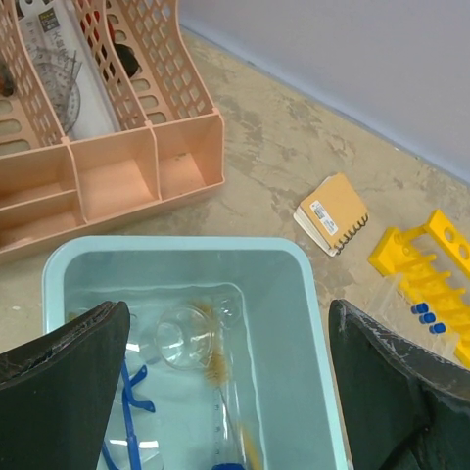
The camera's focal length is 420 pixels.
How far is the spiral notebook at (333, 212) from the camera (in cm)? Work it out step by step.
Physical size ≈ 8.5 cm
Endpoints: (313, 191), (354, 234)
Apparent size = √((354 − 313)² + (234 − 191)²) = 59 px
Distance = focal length × physical size / apparent size = 420 × 8.5 / 59 = 60.5 cm
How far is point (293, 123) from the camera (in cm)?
62.2
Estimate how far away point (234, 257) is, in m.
0.359
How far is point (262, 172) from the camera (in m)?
0.567
